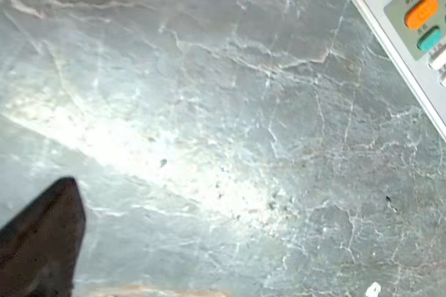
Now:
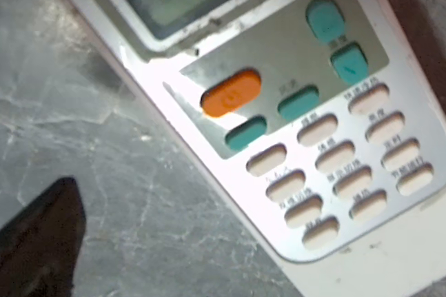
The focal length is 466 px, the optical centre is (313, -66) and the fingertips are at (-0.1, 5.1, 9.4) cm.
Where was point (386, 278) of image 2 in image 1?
out of view
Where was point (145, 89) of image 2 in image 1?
[375, 15]
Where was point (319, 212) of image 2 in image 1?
out of view
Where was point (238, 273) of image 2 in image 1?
[406, 172]
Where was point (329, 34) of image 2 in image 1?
out of view
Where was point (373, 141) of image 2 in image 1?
out of view
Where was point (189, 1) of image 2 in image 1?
out of view
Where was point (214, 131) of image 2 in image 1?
[411, 40]
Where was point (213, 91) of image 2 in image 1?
[412, 10]
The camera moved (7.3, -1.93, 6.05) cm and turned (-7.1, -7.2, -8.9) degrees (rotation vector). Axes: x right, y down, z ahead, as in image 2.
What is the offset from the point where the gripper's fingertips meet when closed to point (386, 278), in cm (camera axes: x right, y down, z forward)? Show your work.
Match in image 1: out of view, so can't triangulate
Estimated depth: about 12.8 cm
Right of the camera: about 2.0 cm
Down from the camera: about 8.8 cm
Offset = (right, down, depth) - fingertips = (2.0, 8.8, 12.8) - (-0.1, 5.1, 9.4) = (2.1, 3.7, 3.4) cm
Is that point where the fingertips would close? no
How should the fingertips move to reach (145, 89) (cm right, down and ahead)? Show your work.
Match in image 1: (375, 15)
Lens distortion: small
With the camera's turn undone = (375, 15) rotated by (7.1, 7.2, 8.9) degrees = (425, -29)
Disparity in x = 425 - 145 = 280 px
Pixels from centre = 425 - 313 = 112 px
Depth = (focal length * move right - pixels from centre * move ahead) / disparity = (466 * 7.3 - 112 * 6.05) / 280 = (3401.8 - 677.6) / 280 = 2724.2 / 280 = 9.7 cm
Right of the camera: about -3.5 cm
Down from the camera: about 3.0 cm
Offset = (right, down, depth) - fingertips = (-3.5, 3.0, 9.7) - (-0.1, 5.1, 9.4) = (-3.4, -2.1, 0.3) cm
Is that point where the fingertips would close? maybe
